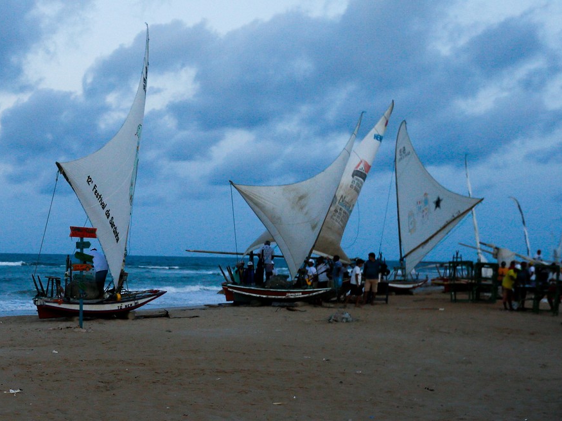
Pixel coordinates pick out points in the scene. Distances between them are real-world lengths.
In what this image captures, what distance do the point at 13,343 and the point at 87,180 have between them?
13.7 feet

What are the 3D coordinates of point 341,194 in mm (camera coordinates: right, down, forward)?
(2346, -634, 23061)

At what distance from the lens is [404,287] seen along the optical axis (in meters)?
25.8

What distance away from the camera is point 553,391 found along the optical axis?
696 cm

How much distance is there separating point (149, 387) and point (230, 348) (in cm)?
290

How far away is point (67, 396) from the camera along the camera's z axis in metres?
6.24

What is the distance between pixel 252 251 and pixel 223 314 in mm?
5273

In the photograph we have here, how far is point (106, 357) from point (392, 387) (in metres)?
4.07

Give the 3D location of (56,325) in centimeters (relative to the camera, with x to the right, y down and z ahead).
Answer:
(-482, 248, 1278)

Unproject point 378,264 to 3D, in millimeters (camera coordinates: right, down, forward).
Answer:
(2847, 1565, 17311)

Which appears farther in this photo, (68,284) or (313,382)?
(68,284)

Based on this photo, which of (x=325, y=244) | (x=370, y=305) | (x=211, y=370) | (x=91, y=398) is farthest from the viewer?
(x=325, y=244)

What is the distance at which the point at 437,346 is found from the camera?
33.1ft

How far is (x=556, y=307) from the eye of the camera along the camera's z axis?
15168 mm

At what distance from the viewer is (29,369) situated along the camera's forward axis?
742cm

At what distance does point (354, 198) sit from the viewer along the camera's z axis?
23.7m

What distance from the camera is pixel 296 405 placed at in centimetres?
631

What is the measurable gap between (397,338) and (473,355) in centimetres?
185

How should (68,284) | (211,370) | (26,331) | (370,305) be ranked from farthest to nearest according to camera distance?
(370,305) > (68,284) > (26,331) > (211,370)

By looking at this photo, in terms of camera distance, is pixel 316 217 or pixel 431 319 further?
pixel 316 217

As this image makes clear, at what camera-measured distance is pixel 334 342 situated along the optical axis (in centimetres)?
1040

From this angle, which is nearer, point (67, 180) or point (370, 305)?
point (67, 180)

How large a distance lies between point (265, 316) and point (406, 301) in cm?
732
